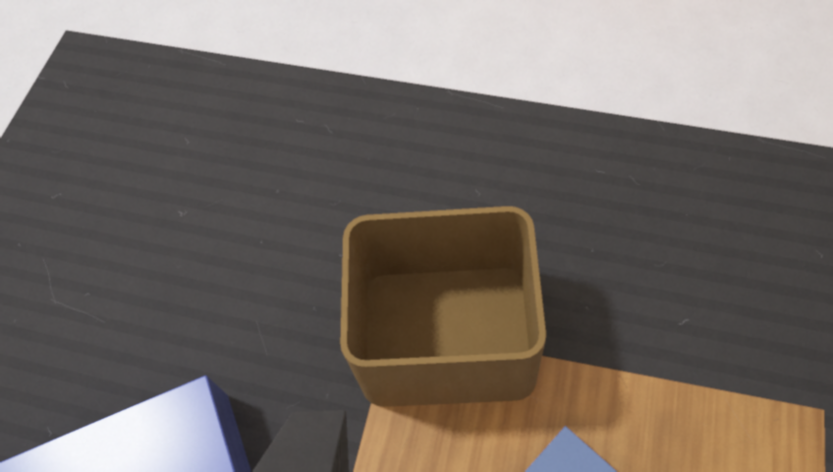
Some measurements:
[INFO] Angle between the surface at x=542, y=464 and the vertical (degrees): 90
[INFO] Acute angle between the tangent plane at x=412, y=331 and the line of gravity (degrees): 90
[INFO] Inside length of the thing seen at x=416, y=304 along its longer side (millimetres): 105
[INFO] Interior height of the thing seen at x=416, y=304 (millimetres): 79
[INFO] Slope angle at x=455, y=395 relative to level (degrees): 90
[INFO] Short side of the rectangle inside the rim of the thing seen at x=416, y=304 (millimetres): 87
